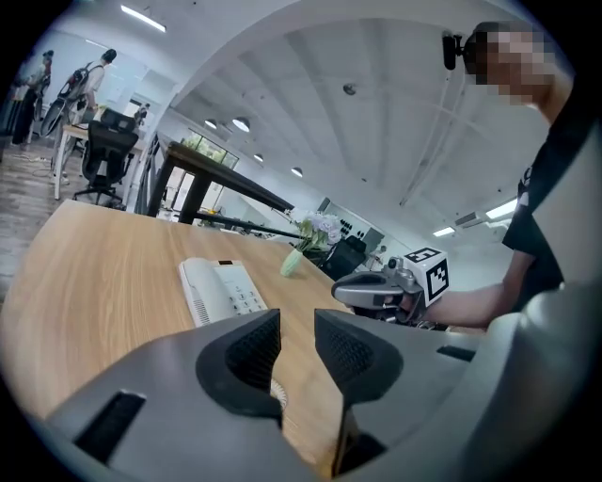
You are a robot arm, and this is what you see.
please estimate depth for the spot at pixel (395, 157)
about 2.86 m
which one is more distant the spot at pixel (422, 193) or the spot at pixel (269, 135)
the spot at pixel (269, 135)
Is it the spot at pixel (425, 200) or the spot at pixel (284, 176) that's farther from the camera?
the spot at pixel (284, 176)
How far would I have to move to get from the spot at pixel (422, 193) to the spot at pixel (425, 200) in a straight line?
about 0.35 m
